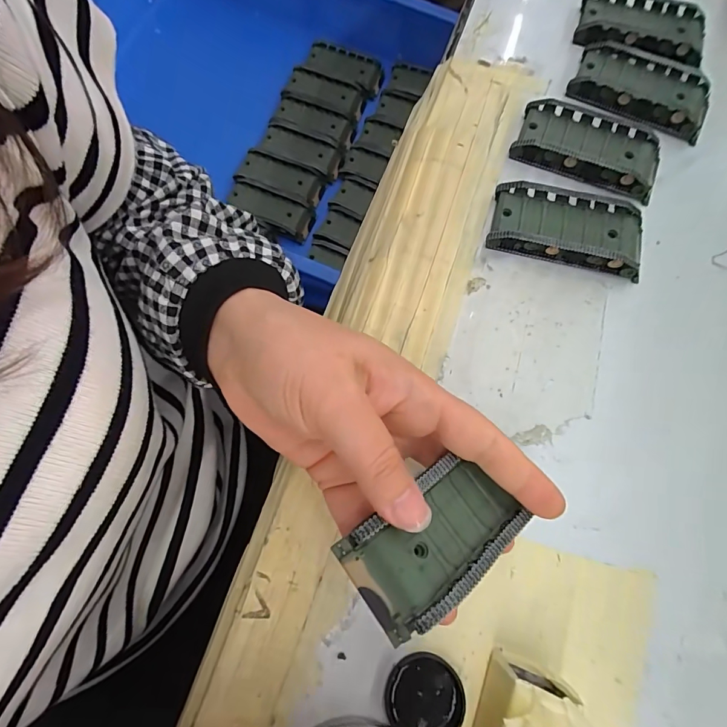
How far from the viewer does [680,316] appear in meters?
0.261

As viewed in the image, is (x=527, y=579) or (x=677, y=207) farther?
(x=677, y=207)

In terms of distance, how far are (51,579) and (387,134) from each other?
1.665 feet

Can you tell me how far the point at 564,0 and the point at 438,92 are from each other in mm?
331

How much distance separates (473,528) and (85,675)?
0.717ft

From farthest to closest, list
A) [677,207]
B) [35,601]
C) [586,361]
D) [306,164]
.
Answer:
[306,164] → [677,207] → [586,361] → [35,601]

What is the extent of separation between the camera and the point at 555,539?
8.55 inches

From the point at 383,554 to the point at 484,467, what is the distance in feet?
0.185

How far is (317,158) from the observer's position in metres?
0.483

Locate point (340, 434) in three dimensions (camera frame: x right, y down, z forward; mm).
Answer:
(-8, 25, 144)

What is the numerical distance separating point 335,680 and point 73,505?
143 mm

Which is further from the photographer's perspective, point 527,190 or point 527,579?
point 527,190

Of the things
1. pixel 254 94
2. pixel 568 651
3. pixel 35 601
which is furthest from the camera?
pixel 254 94

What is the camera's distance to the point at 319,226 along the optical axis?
0.468m

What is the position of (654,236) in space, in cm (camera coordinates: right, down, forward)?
(19.2, -8.4, 27.3)

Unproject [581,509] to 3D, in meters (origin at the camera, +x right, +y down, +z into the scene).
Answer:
(0.117, 0.078, 0.222)

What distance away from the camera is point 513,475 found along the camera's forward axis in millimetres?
176

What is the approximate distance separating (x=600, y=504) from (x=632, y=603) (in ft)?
0.161

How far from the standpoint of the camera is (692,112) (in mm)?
286

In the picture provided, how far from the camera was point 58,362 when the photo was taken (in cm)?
15.4

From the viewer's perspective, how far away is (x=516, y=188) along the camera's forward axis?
0.266 m

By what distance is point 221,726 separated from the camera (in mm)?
192

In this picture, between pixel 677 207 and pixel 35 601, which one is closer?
pixel 35 601
